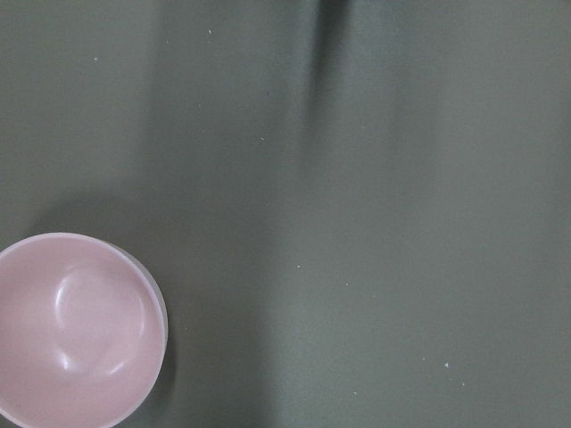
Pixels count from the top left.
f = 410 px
1. Note to self: check how much farther the point at (256, 251) is from the camera than the point at (83, 242). (Unit: centimetres)
It's 4.6 centimetres deeper.
2. What distance separates the point at (308, 344) from the point at (530, 250) (centimetres)?
That's roughly 18.4 centimetres.
3. Estimate depth: the point at (308, 344). (Unit: centimetres)
31.9 centimetres.
4. Where along the depth axis is the point at (309, 259), counting from the camera (centimetres)?
31.8 centimetres or so.
